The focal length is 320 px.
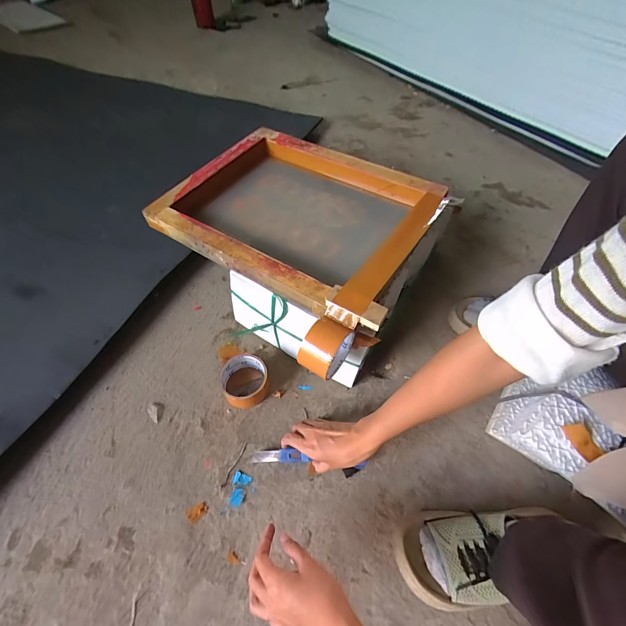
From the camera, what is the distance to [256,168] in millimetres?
730

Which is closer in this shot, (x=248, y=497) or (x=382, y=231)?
(x=248, y=497)

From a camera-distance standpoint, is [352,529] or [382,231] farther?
[382,231]

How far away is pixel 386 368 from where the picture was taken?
2.019ft

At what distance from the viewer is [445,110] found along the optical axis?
4.089 ft

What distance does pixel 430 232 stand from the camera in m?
0.591

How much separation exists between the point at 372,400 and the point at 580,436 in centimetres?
28.6

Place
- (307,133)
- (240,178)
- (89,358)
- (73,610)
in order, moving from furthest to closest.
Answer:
(307,133)
(240,178)
(89,358)
(73,610)

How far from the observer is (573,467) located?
42.2 centimetres

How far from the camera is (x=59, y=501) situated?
47.5cm

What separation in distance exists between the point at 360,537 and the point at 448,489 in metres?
0.151

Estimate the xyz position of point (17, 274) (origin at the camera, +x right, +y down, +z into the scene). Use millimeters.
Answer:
(-671, -87, 731)

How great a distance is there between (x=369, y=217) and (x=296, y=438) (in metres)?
0.430

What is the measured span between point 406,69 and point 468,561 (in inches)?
69.85

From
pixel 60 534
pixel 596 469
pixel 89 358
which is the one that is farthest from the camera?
pixel 89 358

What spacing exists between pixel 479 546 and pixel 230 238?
1.843 feet

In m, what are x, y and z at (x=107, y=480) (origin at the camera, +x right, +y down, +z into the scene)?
(-0.316, 0.258, 0.495)

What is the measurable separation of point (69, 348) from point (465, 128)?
1.309 metres

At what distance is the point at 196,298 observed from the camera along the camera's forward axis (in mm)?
693

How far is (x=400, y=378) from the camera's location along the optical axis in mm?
600

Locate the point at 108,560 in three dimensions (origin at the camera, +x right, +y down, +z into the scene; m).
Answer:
(-0.279, 0.336, 0.438)

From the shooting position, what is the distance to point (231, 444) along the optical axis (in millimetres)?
529
